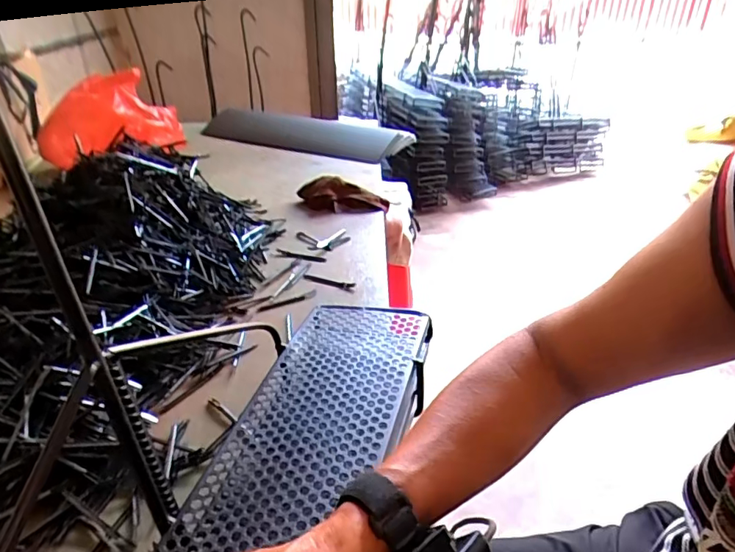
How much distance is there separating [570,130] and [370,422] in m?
2.60

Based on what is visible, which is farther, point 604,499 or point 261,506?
point 604,499

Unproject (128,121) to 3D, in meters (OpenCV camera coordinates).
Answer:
(-0.522, -0.337, 1.126)

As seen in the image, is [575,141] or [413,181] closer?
[413,181]

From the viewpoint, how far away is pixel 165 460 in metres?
0.53

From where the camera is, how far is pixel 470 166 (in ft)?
7.22

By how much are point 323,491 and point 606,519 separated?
1000 millimetres

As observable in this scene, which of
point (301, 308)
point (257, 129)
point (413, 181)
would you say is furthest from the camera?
point (413, 181)

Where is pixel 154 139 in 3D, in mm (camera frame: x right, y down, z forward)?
(-471, -302, 1139)

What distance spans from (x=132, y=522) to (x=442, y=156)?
1846 millimetres

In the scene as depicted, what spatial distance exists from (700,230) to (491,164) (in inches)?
84.10

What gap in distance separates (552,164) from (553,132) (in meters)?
0.18

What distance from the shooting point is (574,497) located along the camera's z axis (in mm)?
1139

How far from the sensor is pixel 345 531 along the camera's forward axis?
0.904 feet

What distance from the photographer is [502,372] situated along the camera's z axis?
1.165 feet

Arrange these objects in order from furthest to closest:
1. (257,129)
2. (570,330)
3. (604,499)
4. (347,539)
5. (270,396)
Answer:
(257,129)
(604,499)
(270,396)
(570,330)
(347,539)

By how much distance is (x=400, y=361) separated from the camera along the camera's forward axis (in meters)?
0.53

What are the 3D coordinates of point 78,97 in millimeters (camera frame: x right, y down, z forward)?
(-646, -398, 1148)

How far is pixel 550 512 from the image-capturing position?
1.14m

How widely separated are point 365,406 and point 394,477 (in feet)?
0.58

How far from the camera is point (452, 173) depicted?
7.072ft

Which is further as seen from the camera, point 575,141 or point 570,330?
point 575,141

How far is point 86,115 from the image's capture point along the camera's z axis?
1169 millimetres
